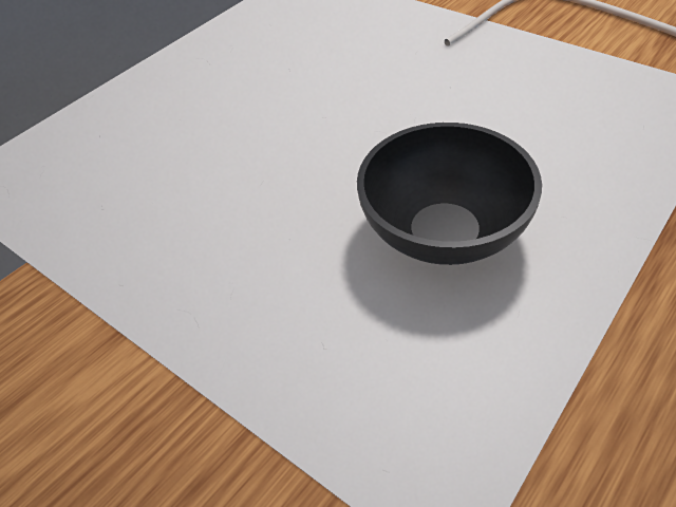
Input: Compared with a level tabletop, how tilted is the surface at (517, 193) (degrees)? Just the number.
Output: 60
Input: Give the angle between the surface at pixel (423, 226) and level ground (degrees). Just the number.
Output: 0
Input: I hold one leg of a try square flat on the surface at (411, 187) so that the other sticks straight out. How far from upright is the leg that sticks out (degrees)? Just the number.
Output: 42
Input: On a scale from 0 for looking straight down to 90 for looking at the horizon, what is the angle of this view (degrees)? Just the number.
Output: 41
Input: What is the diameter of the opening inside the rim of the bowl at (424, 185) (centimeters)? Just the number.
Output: 8.4
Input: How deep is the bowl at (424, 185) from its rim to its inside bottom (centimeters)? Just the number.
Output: 3.5
